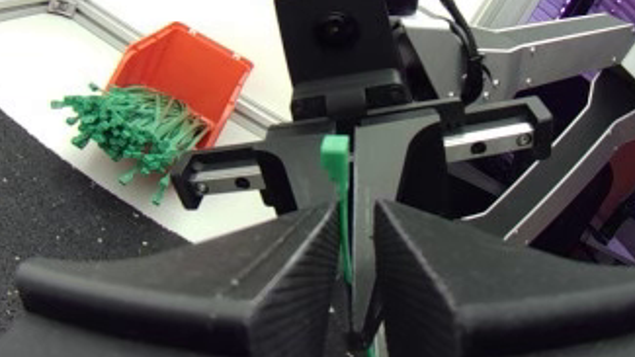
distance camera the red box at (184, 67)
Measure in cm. roughly 63.6 centimeters
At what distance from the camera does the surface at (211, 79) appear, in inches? roughly 25.1 inches
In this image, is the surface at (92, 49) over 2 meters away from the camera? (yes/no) no
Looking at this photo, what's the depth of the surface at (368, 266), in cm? roughly 12.0 centimeters
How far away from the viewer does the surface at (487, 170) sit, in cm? roughly 149.3 centimeters
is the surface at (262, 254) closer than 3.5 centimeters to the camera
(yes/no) no
